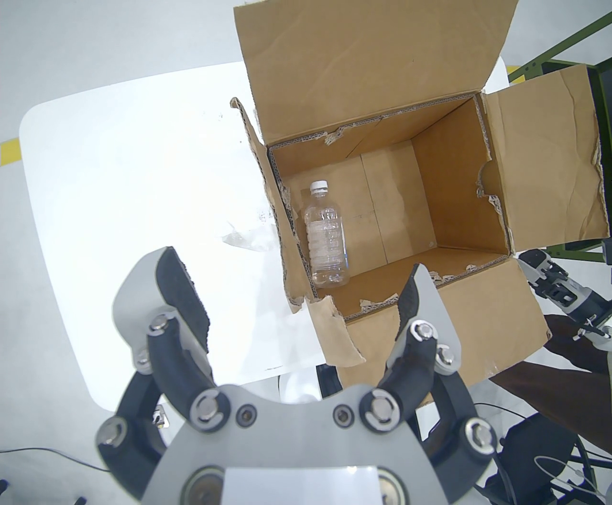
The box located at 363,62 vs the bottle located at 327,236: is the first one farther from the camera? Format: JSON
Answer:
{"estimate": false}
The point at 442,320 vs the point at 542,170: is the first one farther from the camera? Format: JSON
Answer:
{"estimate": false}
The point at 72,375 vs the point at 226,187: is the first one farther from the camera? Format: JSON
Answer:
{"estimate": true}
The point at 493,240 vs the point at 131,172: is the first one farther from the camera? Format: JSON
Answer:
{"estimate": false}
